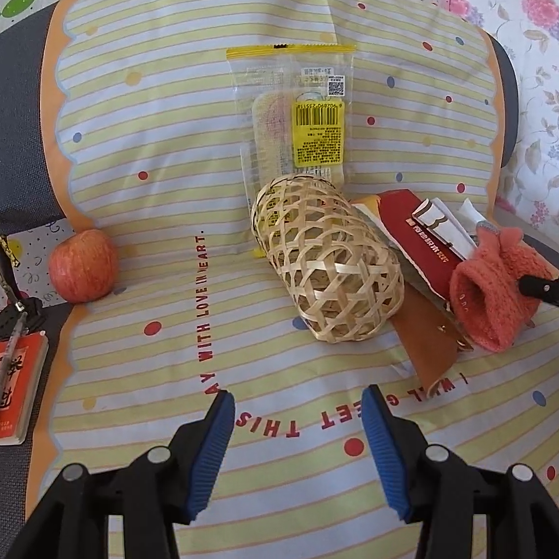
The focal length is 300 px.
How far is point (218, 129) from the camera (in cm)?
22.1
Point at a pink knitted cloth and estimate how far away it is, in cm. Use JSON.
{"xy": [488, 305], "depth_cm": 18.5}
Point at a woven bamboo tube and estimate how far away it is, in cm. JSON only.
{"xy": [340, 276], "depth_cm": 15.6}
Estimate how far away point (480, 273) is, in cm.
19.0
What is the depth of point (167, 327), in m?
0.217
